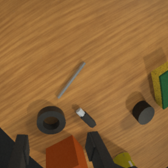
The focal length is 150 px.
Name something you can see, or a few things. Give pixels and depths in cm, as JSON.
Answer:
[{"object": "box", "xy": [66, 162], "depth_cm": 24.9}, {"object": "plug", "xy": [86, 118], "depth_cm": 28.6}, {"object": "sponge", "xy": [166, 84], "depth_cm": 28.1}, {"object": "cap", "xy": [143, 112], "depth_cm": 29.8}]

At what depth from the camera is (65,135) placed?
307mm

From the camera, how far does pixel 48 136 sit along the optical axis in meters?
0.298

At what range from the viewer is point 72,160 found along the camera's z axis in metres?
0.248

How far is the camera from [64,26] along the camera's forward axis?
0.226 m

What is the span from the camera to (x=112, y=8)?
0.234 meters

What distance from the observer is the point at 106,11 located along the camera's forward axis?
9.22 inches
